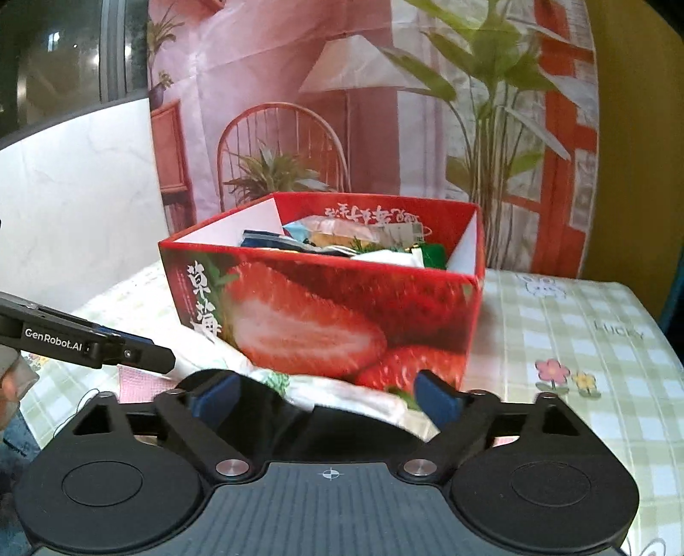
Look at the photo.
Hey, which is nearer the camera, the point at <210, 178> or the point at <334, 359>?
Answer:
The point at <334, 359>
Hey, which is nearer the camera, the point at <85, 232> or the point at <68, 378>?
Answer:
The point at <68, 378>
Hey, which is nearer the camera, the point at <223, 252> or the point at <249, 104>?
Answer:
The point at <223, 252>
Depth to the point at <108, 370>, please.
Answer:
32.1 cm
Not the pixel distance, the real one: how far is the point at <210, 178> from the point at <108, 370>?
Answer:
70.5 cm
Can you measure the point at <85, 232> to the point at <68, 378>?
Answer:
96.9 cm
Report the point-to-point distance between the point at <334, 359> and the point at <249, 104>.
Answer:
71.5 cm
